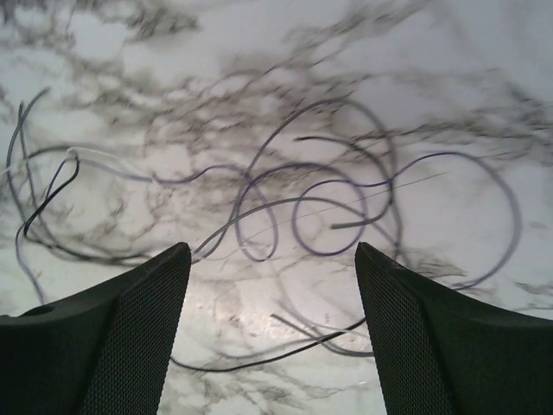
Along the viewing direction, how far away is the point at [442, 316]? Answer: About 71 millimetres
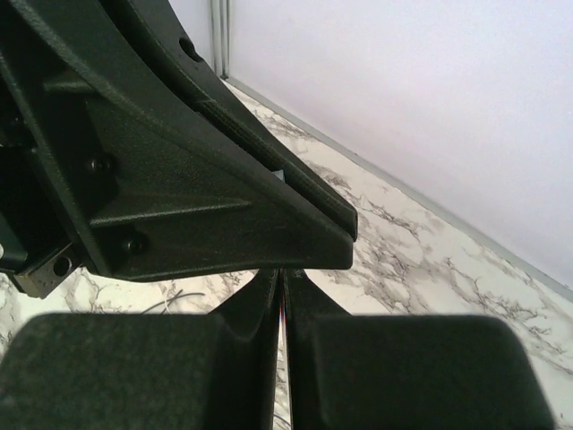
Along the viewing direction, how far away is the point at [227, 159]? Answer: About 96 millimetres
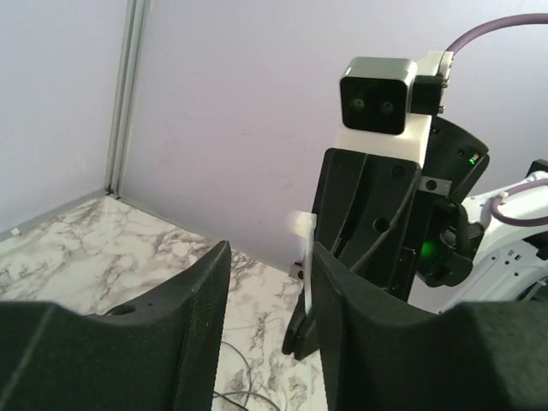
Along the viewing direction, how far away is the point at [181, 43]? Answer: About 754 millimetres
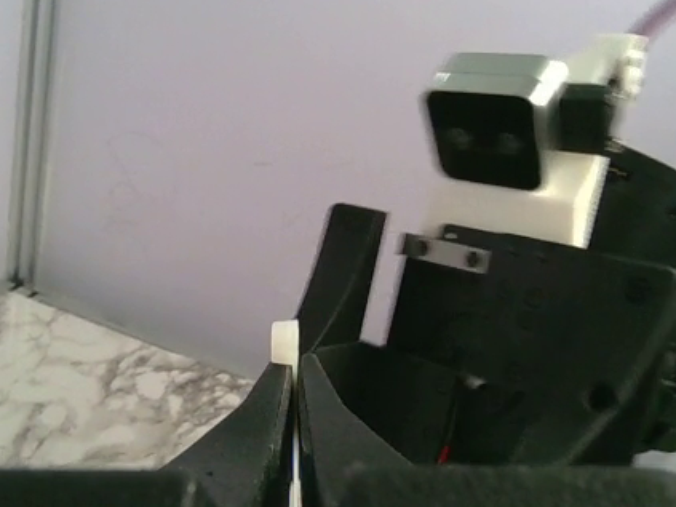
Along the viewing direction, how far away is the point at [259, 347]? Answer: About 877 millimetres
